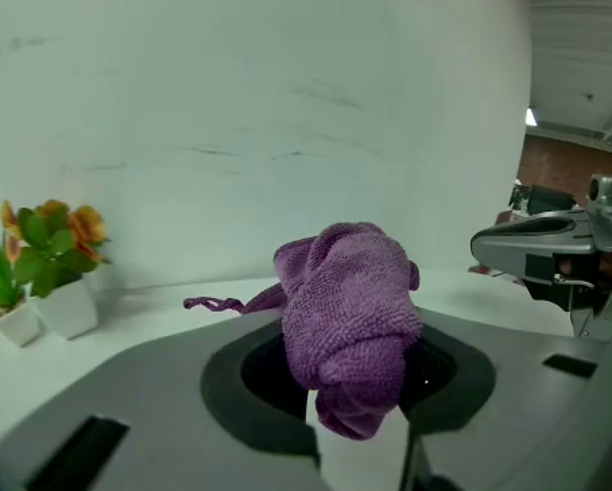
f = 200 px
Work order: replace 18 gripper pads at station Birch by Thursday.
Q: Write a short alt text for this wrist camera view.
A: Robot gripper with a bunched purple cloth
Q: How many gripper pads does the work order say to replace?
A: The work order says to replace 18 gripper pads.
Q: Am I right that the spot at x=345, y=109 is closer to the camera than the spot at x=419, y=103, or not? True or false?
A: true
Q: How much farther off is the spot at x=514, y=130 than the spot at x=320, y=182 in cm?
A: Relative to the spot at x=320, y=182, the spot at x=514, y=130 is further back by 31 centimeters.
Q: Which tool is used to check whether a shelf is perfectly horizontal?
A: A spirit level
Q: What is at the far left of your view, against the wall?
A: Small artificial-looking plants in white pots are at the far left.
Q: what is distance of the spot at x=352, y=73 to the camera
Use cm.
A: Measured from the camera, the spot at x=352, y=73 is 23 centimeters away.
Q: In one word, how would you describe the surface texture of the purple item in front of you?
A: Fuzzy
Q: In terms of depth, which comes first from the camera: the cloth at x=345, y=313 or the spot at x=368, y=46?
A: Between the cloth at x=345, y=313 and the spot at x=368, y=46, the lens is nearest to the cloth at x=345, y=313.
